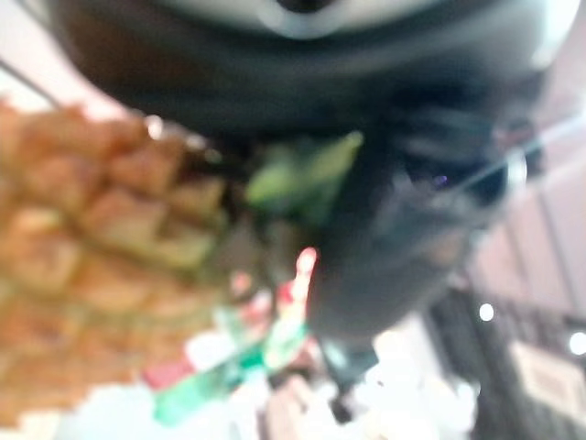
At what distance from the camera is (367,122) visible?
0.200 ft

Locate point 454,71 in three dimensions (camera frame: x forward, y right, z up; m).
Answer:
(0.050, 0.027, 0.029)

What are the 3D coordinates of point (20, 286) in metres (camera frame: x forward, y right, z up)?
(0.069, -0.073, -0.014)

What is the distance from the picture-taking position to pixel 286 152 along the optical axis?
0.07m

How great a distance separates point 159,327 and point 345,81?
0.261ft

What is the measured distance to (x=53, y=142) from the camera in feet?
0.25

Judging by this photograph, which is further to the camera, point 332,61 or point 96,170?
point 96,170

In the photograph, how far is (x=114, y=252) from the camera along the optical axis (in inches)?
2.96

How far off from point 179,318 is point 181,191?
0.04 metres

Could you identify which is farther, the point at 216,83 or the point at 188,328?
the point at 188,328

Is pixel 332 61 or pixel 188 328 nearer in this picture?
pixel 332 61

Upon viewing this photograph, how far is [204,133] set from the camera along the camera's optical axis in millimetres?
68

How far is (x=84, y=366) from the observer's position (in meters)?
0.08

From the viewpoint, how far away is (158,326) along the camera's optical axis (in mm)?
79

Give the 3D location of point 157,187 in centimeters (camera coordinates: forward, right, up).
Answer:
(8.1, -4.4, 1.3)

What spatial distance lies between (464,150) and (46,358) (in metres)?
0.12

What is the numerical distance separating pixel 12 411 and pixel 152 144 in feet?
0.28

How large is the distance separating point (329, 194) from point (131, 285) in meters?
0.06

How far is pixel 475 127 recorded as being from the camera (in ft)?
0.17

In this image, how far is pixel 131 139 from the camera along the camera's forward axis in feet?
0.27

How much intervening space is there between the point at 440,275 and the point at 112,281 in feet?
0.27
